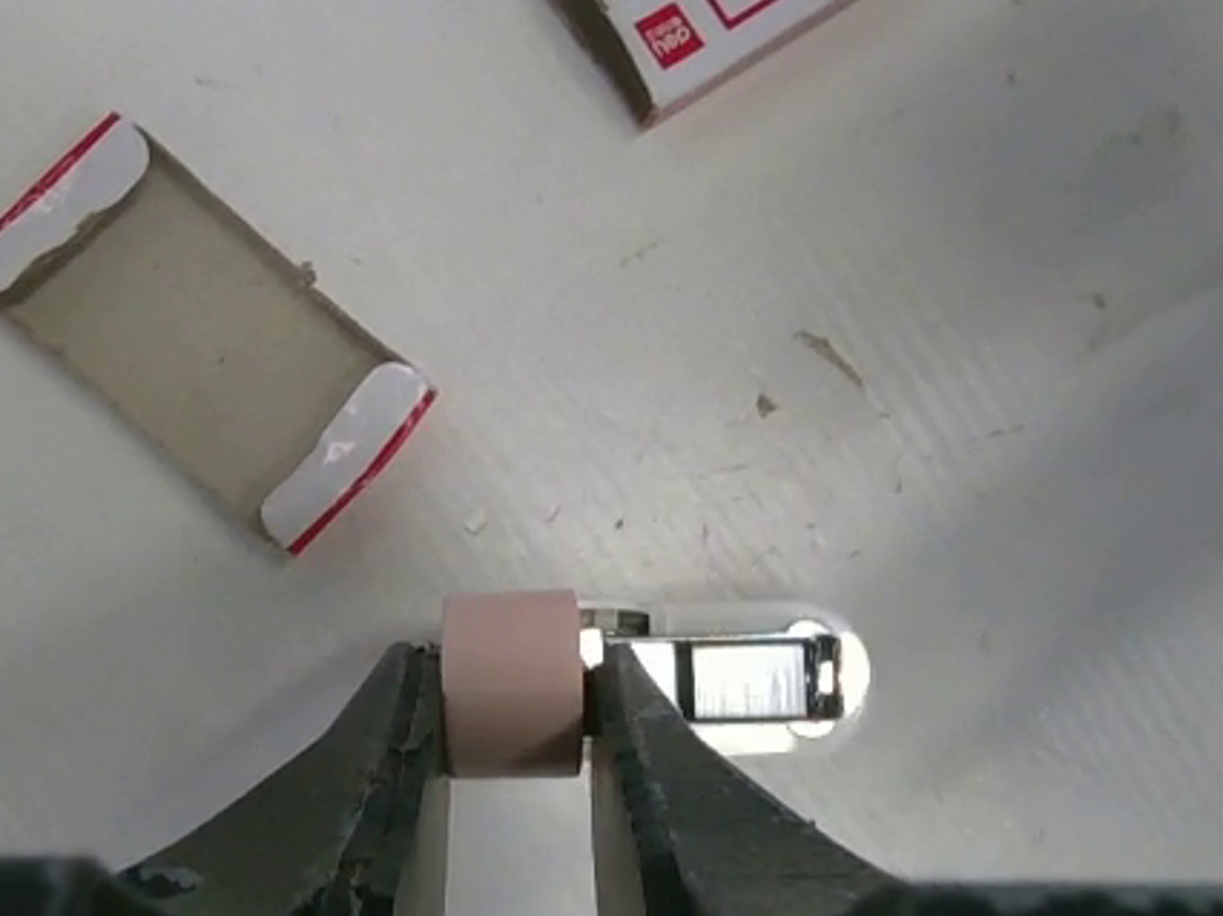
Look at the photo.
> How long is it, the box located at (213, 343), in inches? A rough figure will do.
3 in
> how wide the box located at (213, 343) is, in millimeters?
39 mm
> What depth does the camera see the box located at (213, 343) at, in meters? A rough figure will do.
0.20 m
